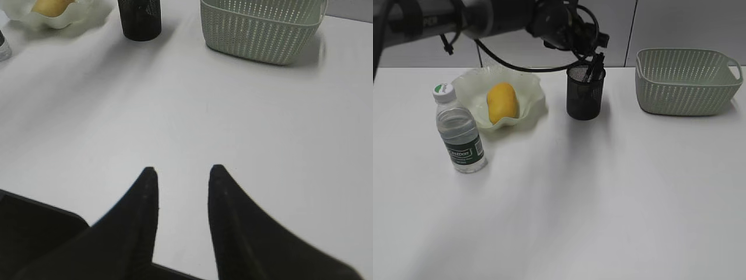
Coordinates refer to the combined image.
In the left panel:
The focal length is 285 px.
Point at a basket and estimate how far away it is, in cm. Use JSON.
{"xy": [262, 29], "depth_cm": 45.5}
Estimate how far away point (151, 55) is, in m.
0.518
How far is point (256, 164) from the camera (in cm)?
38.3
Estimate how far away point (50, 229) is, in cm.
32.9
